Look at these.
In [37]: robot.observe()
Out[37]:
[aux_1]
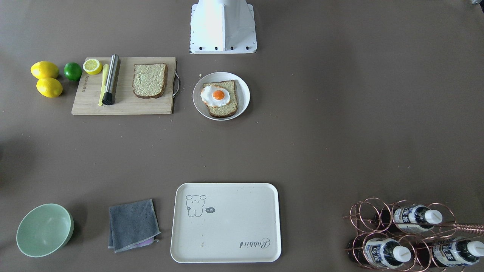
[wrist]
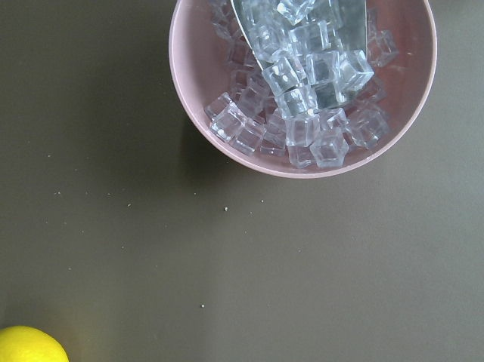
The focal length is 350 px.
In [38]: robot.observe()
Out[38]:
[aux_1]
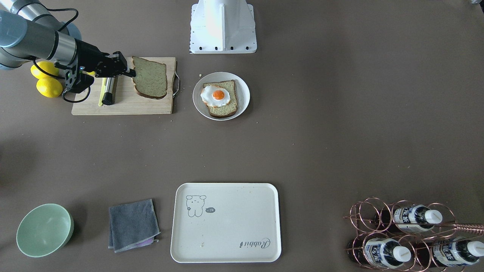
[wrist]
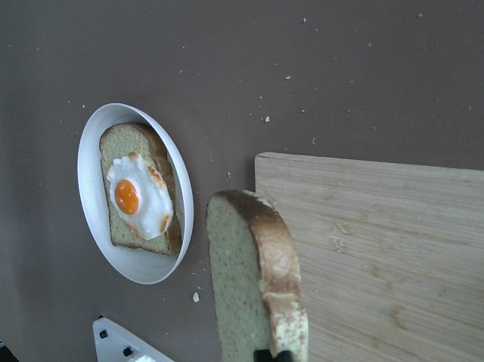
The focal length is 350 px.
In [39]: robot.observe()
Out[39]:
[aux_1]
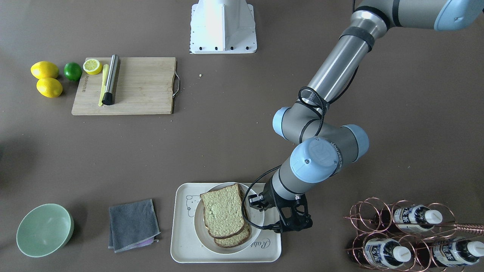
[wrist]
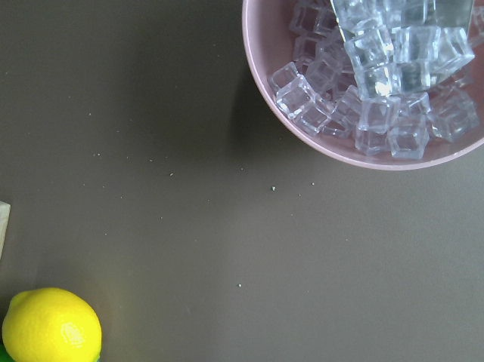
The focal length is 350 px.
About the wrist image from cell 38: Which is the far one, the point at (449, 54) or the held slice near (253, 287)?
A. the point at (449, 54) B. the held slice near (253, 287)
A
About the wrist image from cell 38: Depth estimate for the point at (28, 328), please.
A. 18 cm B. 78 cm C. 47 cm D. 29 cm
B
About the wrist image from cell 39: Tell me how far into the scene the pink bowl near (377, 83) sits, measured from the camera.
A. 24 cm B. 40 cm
A
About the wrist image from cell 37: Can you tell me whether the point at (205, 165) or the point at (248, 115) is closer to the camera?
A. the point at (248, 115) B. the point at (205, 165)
A
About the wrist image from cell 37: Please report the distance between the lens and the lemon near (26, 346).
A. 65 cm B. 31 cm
B
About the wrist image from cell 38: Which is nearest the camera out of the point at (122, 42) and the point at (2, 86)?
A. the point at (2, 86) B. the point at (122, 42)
B
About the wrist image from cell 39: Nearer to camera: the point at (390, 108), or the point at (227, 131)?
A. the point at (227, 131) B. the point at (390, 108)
B
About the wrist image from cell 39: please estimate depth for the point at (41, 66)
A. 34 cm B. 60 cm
A
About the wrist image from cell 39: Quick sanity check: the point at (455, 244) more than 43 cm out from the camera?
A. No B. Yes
A
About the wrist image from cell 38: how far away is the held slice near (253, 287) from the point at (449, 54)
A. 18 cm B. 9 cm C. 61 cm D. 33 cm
A
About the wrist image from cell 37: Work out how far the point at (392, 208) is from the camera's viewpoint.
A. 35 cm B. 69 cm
A
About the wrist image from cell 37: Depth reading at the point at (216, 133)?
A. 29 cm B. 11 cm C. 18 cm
A
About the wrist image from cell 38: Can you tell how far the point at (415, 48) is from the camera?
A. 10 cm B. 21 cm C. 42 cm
B
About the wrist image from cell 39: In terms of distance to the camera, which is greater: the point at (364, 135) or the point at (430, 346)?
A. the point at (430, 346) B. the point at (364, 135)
A
